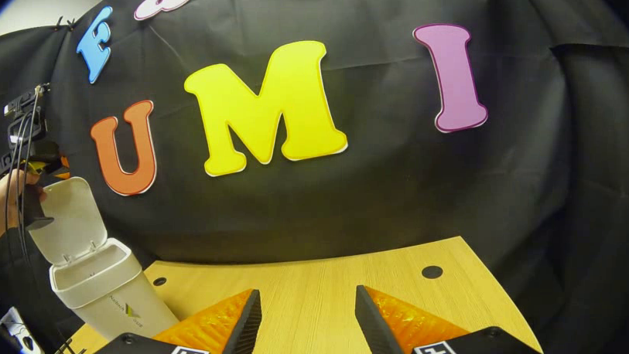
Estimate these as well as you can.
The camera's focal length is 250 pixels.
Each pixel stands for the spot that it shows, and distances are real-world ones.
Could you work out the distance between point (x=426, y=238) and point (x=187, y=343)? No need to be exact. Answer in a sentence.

From point (x=426, y=238) to point (x=187, y=343) it is 72 cm.

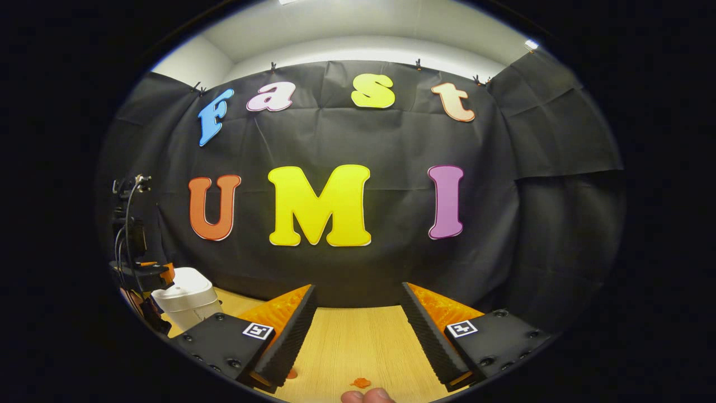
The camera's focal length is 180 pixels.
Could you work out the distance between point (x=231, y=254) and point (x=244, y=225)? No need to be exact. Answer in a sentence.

From point (x=231, y=254) to point (x=244, y=225) it is 16 cm.

